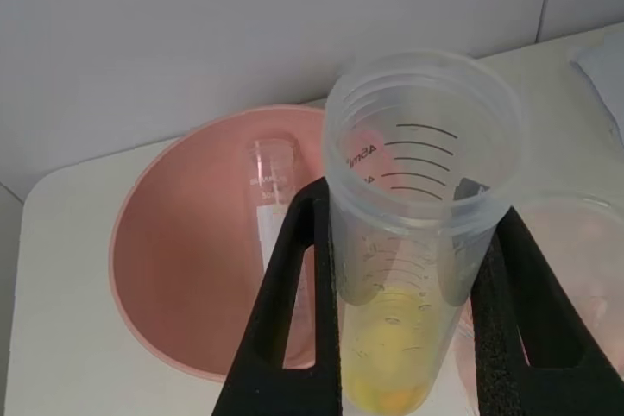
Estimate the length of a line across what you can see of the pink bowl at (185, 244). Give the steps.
Real span: about 13.8 cm
Edges: (147, 346), (261, 108)
Apparent span = sqrt((261 - 147)^2 + (346 - 108)^2) = 264 px
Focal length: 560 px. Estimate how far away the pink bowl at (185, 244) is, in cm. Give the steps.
Depth = focal length * real span / apparent span = 560 * 13.8 / 264 = 29.3 cm
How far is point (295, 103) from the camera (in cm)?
40.3
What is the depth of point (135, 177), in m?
0.39
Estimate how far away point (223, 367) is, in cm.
26.8
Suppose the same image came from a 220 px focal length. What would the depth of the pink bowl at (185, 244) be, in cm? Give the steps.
Depth = focal length * real span / apparent span = 220 * 13.8 / 264 = 11.5 cm
